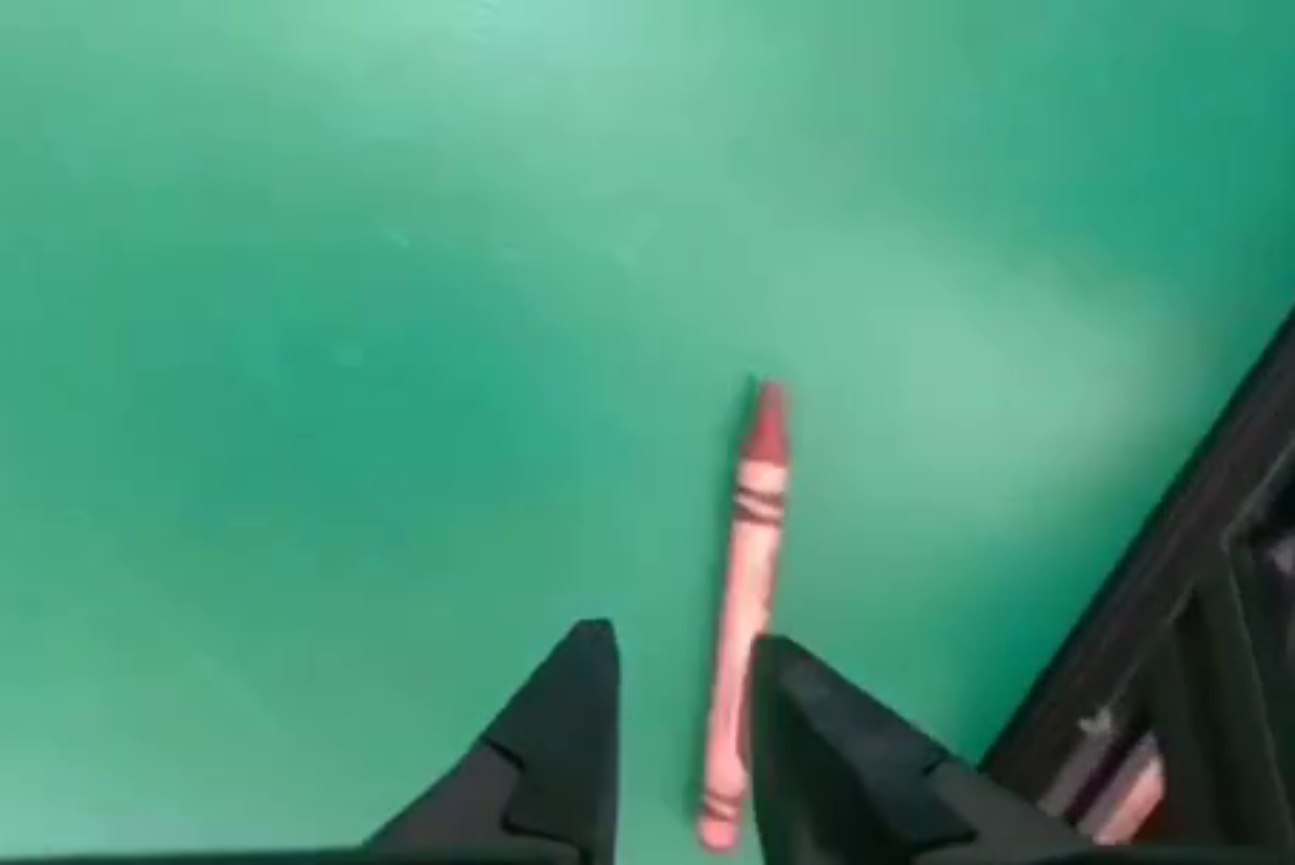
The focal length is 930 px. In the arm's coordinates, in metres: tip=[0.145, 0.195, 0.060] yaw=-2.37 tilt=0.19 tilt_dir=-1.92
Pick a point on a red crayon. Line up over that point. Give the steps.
Red crayon: pixel (765, 461)
Spot straight below the gripper: (611, 561)
Offset right in the image ≈ 0.025 m
Offset up in the image ≈ 0.017 m
Image right, in the arm's axes = (cos(yaw), sin(yaw)) = (cos(-2.37), sin(-2.37)) = (-0.717, -0.697)
Image up, in the arm's axes = (-sin(yaw), cos(yaw)) = (0.697, -0.717)
Move = offset right × image right + offset up × image up = 0.025 × (-0.717, -0.697) + 0.017 × (0.697, -0.717) = (-0.006, -0.030) m
Target = tip + move = (0.145, 0.195) + (-0.006, -0.030) = (0.139, 0.165) m
Distance to move = √((-0.006)² + (-0.030)²) = 0.031 m
Lined up already (within 0.02 m)? 0.031 ≥ 0.02, so no
